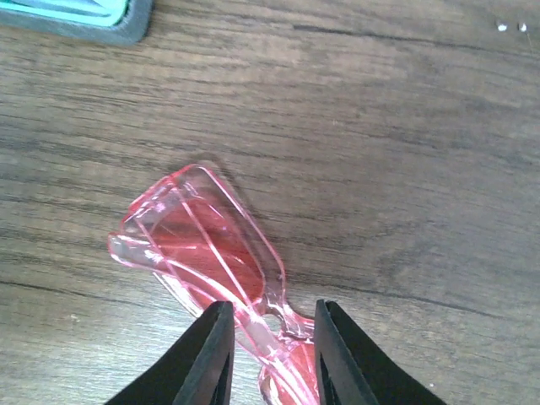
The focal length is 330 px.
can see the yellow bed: N
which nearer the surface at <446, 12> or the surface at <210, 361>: The surface at <210, 361>
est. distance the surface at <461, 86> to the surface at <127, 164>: 0.140m
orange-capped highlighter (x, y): Not in frame
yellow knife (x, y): Not visible
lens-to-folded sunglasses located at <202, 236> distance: 0.138m
